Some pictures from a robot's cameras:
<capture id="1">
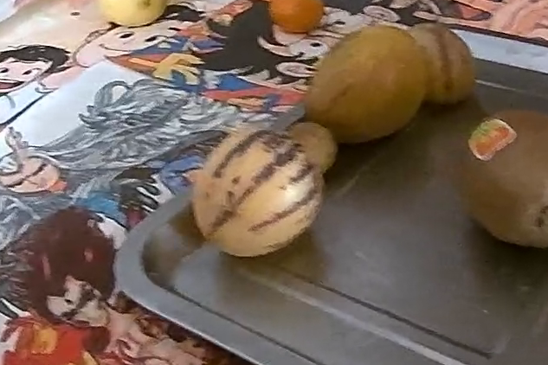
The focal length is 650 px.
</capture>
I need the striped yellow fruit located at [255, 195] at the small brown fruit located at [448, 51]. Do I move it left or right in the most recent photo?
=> right
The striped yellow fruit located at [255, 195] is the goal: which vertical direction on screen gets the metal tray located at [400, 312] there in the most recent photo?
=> up
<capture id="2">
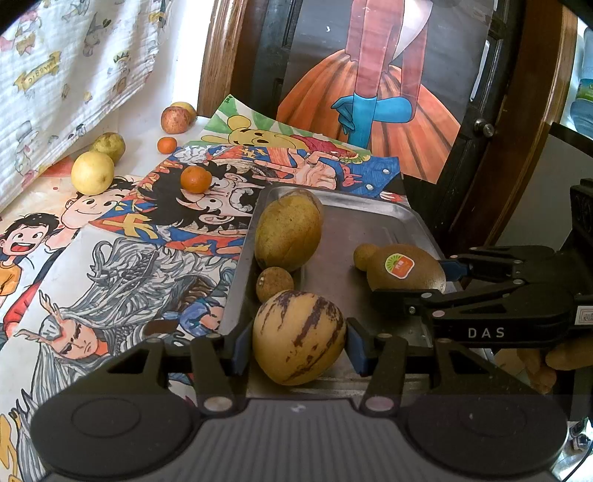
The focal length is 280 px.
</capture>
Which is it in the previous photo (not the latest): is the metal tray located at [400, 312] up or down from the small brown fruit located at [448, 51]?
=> down
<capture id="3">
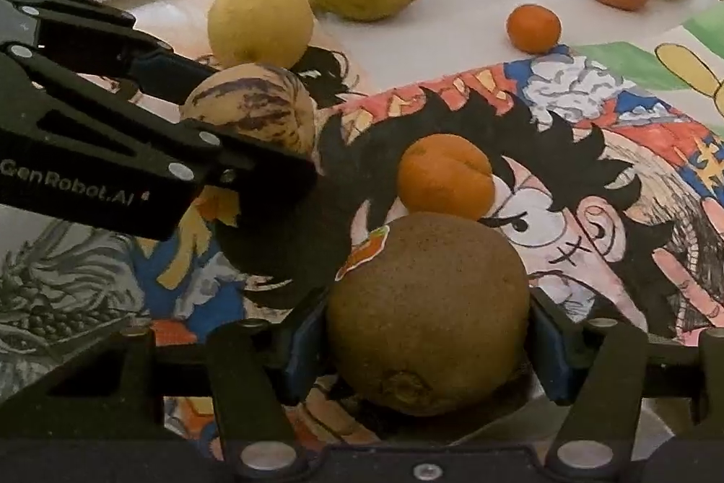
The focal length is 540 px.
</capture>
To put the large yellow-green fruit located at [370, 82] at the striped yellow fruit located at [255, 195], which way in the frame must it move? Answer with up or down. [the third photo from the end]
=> down
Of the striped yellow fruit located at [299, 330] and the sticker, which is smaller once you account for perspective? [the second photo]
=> the sticker
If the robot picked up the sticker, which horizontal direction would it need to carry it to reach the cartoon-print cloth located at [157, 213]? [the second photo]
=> left
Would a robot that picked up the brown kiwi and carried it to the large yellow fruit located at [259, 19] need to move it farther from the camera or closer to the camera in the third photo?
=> farther
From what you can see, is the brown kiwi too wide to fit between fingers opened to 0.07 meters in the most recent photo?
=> no
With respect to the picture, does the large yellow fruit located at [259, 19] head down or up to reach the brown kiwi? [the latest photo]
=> down
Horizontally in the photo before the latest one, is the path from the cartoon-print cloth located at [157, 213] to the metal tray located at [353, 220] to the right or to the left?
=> right
